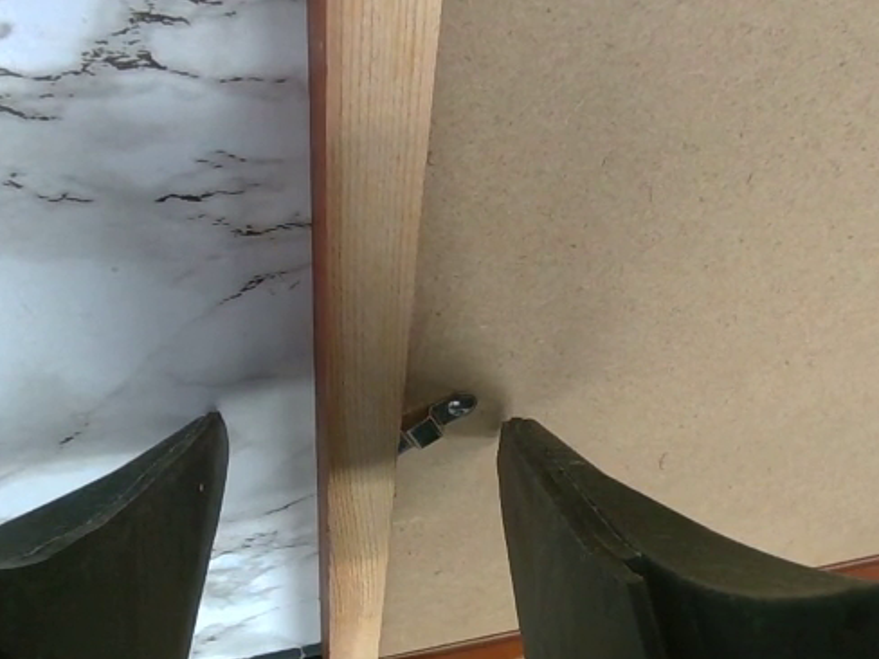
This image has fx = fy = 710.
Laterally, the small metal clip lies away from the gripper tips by 1.2 cm right.
